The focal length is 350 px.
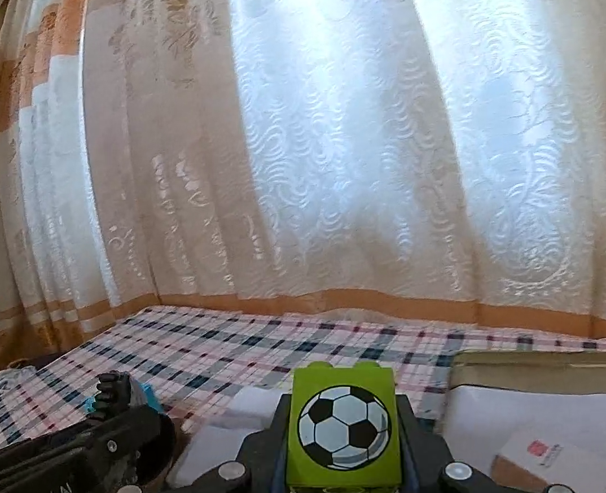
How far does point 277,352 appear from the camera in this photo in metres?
0.409

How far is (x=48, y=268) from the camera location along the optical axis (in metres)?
0.889

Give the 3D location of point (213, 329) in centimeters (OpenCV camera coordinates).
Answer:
(-14.0, 12.3, 51.3)

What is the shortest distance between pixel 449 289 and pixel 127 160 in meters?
0.614

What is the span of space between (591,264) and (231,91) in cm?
50.3

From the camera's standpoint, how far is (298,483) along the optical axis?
3.05 inches

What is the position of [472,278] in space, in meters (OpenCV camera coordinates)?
(0.200, 0.032, 0.376)

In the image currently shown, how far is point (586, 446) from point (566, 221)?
23.4cm

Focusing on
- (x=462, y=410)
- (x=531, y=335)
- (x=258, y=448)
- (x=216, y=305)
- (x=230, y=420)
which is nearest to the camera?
(x=258, y=448)

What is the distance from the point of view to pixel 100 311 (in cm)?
75.8

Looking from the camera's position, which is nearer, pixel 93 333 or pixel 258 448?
pixel 258 448

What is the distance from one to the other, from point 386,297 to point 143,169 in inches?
19.37

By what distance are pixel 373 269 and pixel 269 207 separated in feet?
0.533

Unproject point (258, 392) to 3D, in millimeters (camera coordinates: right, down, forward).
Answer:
(-43, 130, 292)

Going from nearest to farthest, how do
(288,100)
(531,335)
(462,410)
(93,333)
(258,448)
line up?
1. (258,448)
2. (462,410)
3. (531,335)
4. (288,100)
5. (93,333)

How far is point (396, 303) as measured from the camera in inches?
17.22

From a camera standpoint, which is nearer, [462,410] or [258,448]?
[258,448]

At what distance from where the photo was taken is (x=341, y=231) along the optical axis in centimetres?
47.4

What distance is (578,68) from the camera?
0.254 meters

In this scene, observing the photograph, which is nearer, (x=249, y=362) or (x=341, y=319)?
(x=249, y=362)

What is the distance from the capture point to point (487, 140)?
328 mm

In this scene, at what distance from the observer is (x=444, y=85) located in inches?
13.22

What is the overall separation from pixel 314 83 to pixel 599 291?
17.72 inches
